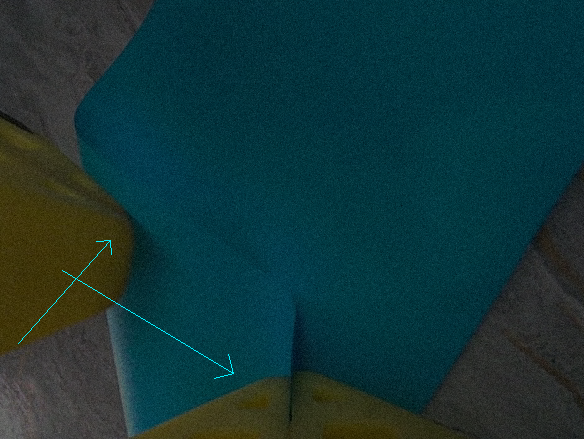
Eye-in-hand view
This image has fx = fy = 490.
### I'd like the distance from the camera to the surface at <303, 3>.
9.6 centimetres.

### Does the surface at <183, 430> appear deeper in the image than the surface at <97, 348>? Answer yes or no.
No.

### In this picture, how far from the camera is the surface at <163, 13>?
11.4 centimetres.

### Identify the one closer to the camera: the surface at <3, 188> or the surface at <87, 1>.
The surface at <3, 188>.

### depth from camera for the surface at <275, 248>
9.8 centimetres.

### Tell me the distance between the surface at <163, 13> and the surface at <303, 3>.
3.8 centimetres.

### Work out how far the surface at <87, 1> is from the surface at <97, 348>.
9.3 centimetres.

